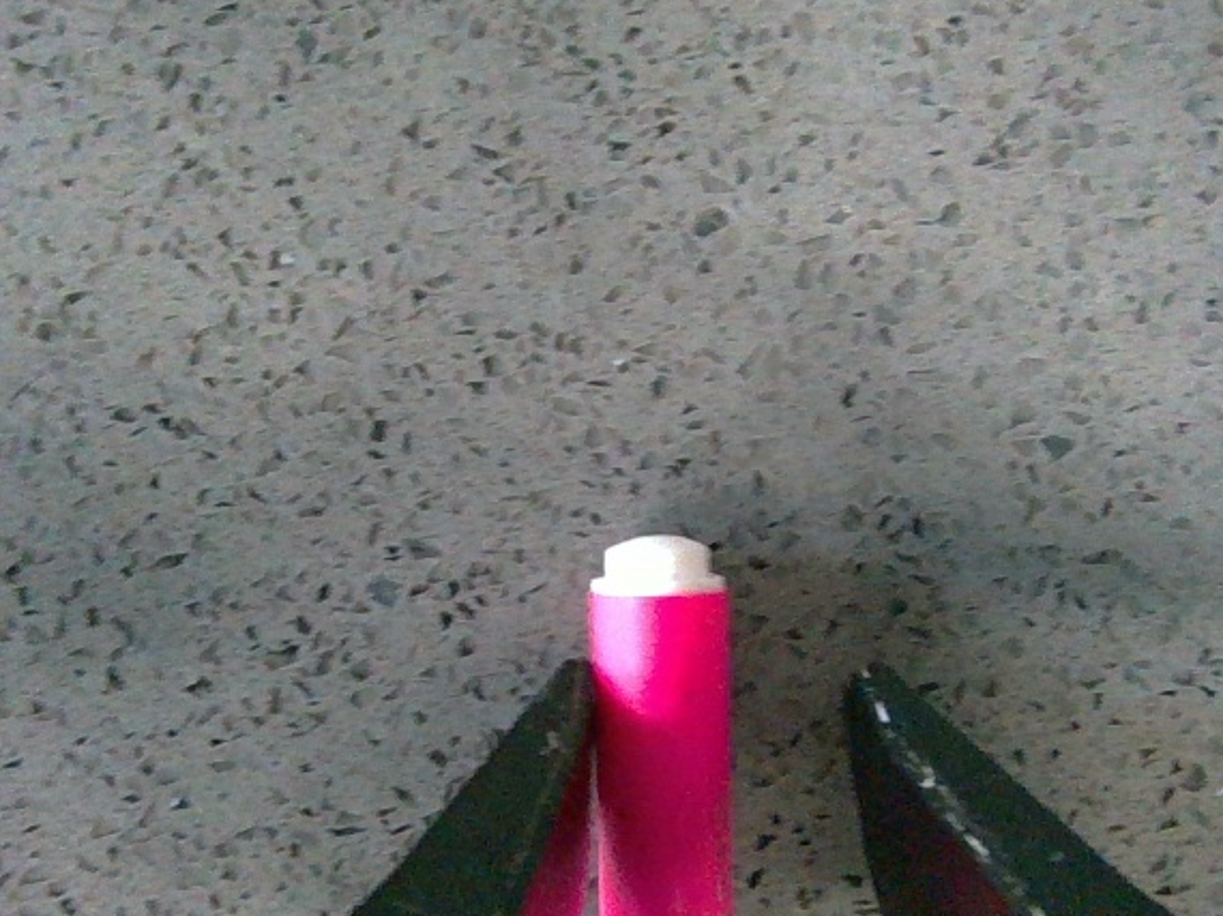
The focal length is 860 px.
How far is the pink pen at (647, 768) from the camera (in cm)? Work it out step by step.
True size ≈ 1.4 cm
Opposite edges: (597, 769), (730, 767)
Apparent size = sqrt((730 - 597)^2 + (769 - 767)^2) = 133 px
Distance from the camera = focal length * true size / apparent size = 860 * 1.4 / 133 = 9.1 cm
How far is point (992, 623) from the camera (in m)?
0.102
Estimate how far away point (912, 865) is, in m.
0.078
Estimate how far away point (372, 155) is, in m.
0.107
